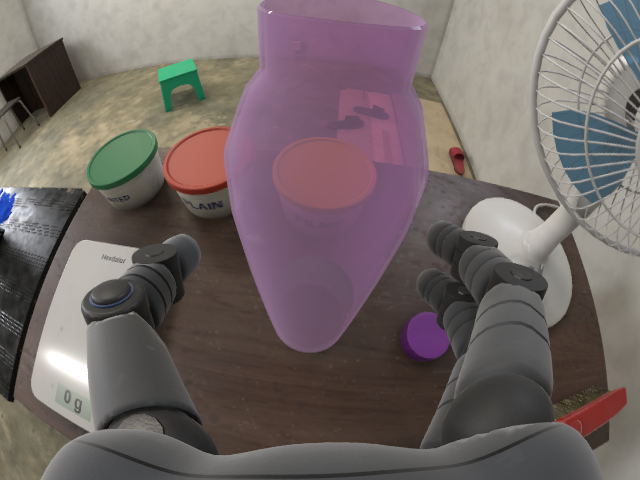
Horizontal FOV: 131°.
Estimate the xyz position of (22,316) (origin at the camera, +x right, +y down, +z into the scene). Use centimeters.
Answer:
(-70.1, 18.0, 37.2)

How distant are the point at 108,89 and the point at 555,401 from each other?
3.622 meters

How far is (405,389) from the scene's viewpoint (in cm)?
24.0

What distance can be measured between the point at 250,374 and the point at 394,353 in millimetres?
143

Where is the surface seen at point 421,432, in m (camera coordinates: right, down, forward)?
(0.099, 0.188, 0.216)

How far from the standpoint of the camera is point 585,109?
639mm

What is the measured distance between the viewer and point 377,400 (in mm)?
234

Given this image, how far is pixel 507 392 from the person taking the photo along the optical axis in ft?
0.126

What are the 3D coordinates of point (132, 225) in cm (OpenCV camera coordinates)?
(-25.2, -1.9, 31.8)

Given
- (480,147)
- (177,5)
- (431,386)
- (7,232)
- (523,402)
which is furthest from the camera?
(177,5)

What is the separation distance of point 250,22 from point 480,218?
273.7cm

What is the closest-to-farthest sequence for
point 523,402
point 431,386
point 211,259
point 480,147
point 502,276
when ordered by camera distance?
point 523,402, point 502,276, point 431,386, point 211,259, point 480,147

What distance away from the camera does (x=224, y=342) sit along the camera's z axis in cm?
25.5

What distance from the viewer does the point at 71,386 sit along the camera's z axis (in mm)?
186

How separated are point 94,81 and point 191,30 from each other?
4.954 feet

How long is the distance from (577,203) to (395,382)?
27.4cm

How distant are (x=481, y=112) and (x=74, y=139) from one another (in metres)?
3.123

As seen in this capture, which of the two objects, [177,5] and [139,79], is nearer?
[177,5]

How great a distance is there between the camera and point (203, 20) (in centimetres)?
194.5

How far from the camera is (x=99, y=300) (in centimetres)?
7.3

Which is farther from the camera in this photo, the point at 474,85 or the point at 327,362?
the point at 474,85

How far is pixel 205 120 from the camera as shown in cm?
169.9

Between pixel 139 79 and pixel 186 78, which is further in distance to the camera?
pixel 139 79
